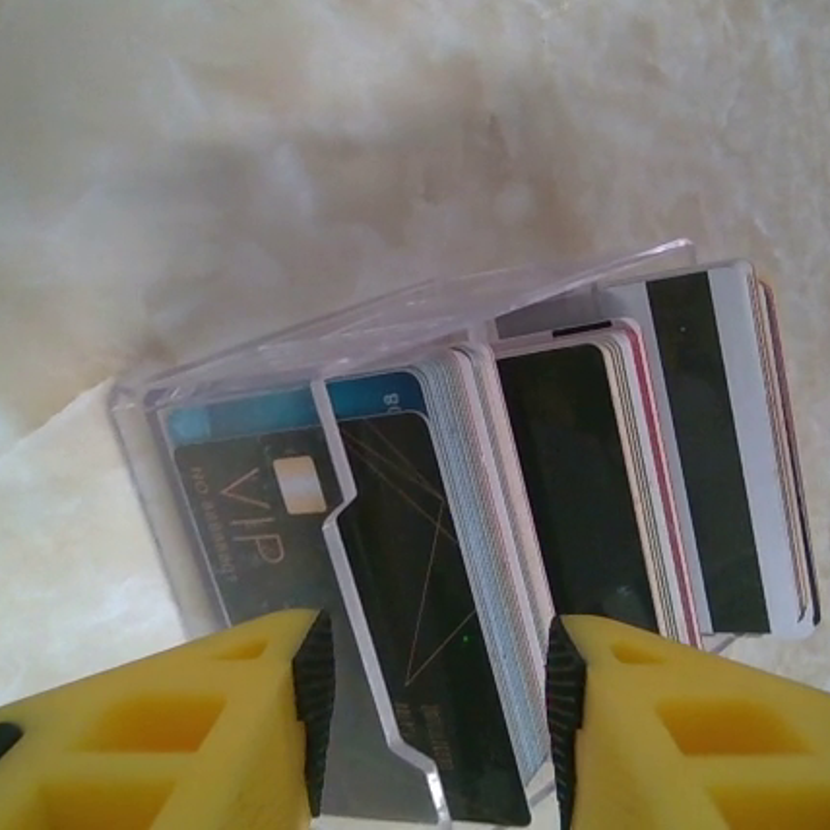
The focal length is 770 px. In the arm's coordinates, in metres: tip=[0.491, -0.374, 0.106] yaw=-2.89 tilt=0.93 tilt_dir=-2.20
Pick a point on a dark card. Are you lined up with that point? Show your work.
Dark card: pixel (247, 520)
Going straight down, the gripper lands at: (141, 564)
Offset right in the image ≈ 0.011 m
Offset up in the image ≈ 0.010 m
Image right, in the arm's axes = (cos(yaw), sin(yaw)) = (cos(-2.89), sin(-2.89)) = (-0.969, -0.249)
Image up, in the arm's axes = (-sin(yaw), cos(yaw)) = (0.249, -0.969)
Move = offset right · image right + offset up · image up = 0.011 · (-0.969, -0.249) + 0.010 · (0.249, -0.969) = (-0.008, -0.012) m
Target = tip + move = (0.491, -0.374) + (-0.008, -0.012) = (0.483, -0.386) m
Distance to move = √((-0.008)² + (-0.012)²) = 0.014 m
Lined up (within 0.02 m)? 0.014 < 0.02, so yes
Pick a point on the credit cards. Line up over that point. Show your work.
Credit cards: pixel (604, 481)
Going straight down, the gripper lands at: (141, 564)
Offset right in the image ≈ 0.062 m
Offset up in the image ≈ 0.017 m
Image right, in the arm's axes = (cos(yaw), sin(yaw)) = (cos(-2.89), sin(-2.89)) = (-0.969, -0.249)
Image up, in the arm's axes = (-sin(yaw), cos(yaw)) = (0.249, -0.969)
Move = offset right · image right + offset up · image up = 0.062 · (-0.969, -0.249) + 0.017 · (0.249, -0.969) = (-0.056, -0.032) m
Target = tip + move = (0.491, -0.374) + (-0.056, -0.032) = (0.435, -0.406) m
Distance to move = √((-0.056)² + (-0.032)²) = 0.064 m
Lined up already (within 0.02 m)? 0.064 ≥ 0.02, so no
